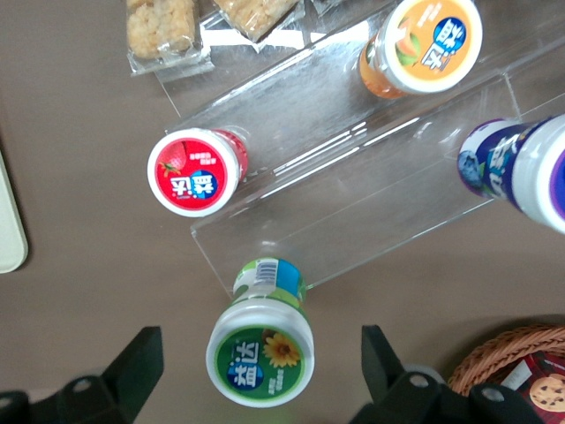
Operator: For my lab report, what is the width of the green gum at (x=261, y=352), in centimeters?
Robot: 5.0 cm
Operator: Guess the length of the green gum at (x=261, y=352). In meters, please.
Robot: 0.090 m
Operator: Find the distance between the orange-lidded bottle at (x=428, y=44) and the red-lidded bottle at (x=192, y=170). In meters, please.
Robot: 0.154 m
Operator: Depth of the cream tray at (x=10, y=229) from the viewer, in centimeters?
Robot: 39.8 cm
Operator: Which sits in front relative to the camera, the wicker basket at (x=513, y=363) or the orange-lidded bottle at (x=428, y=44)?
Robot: the orange-lidded bottle
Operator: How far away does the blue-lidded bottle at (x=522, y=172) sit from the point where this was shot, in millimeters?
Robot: 154 mm
